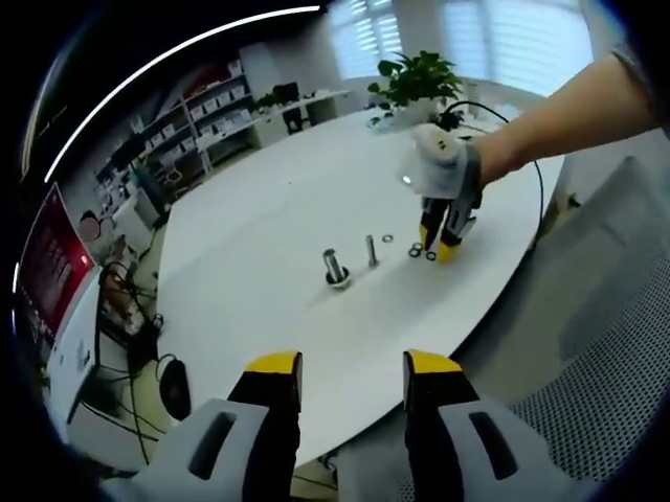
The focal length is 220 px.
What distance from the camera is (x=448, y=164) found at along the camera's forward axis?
0.597ft

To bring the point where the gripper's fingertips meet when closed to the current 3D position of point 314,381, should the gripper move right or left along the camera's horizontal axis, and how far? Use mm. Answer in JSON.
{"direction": "left", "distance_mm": 40}

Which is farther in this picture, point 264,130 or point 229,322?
point 264,130

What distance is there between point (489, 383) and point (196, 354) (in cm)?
44.6

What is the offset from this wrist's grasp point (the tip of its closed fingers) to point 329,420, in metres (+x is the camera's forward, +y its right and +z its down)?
(0.081, -0.020, 0.144)

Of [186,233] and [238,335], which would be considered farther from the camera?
[186,233]

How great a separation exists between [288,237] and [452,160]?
35.5 centimetres

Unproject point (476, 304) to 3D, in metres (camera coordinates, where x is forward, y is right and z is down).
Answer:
(0.267, 0.179, 0.070)

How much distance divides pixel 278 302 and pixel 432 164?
0.294m

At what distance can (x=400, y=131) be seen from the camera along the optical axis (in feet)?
2.632

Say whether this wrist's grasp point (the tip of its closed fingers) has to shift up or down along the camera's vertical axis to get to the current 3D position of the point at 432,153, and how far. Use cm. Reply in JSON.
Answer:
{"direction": "up", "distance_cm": 14.1}

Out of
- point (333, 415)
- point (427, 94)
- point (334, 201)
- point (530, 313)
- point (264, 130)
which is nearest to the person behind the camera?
point (333, 415)

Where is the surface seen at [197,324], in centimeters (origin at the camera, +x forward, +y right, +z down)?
(33.4, -28.7, 13.3)

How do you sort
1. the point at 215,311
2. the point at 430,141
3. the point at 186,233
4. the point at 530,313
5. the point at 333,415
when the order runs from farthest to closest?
the point at 186,233
the point at 215,311
the point at 530,313
the point at 333,415
the point at 430,141

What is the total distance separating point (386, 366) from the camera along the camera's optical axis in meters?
0.241

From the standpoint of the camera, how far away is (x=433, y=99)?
78.3cm

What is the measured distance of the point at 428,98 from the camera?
741 mm

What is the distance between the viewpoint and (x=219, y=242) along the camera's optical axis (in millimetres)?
498

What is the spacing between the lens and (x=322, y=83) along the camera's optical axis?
11.541 feet

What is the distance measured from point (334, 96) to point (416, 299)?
149.99 inches

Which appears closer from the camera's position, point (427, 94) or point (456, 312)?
point (456, 312)

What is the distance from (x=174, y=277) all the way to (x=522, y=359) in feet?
2.403

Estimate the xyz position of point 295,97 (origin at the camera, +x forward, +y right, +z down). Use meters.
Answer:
(3.007, -0.898, -2.670)

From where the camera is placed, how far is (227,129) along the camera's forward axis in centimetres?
242.9

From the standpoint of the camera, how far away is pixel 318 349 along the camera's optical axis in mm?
274

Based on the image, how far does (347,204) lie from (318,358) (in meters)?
0.333

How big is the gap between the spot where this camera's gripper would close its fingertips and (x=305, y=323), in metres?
0.197
